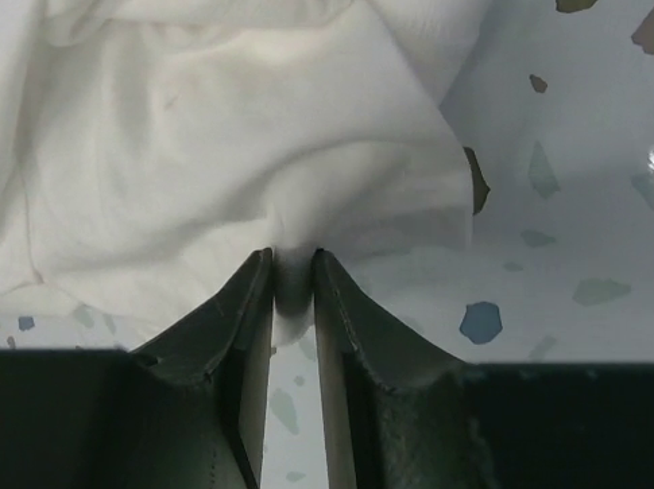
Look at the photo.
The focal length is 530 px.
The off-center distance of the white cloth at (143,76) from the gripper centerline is 4.3 centimetres to the left.
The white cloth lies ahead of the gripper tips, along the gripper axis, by 4.3 centimetres.
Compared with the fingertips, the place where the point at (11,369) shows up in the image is lower.
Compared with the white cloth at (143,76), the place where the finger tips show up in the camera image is lower.
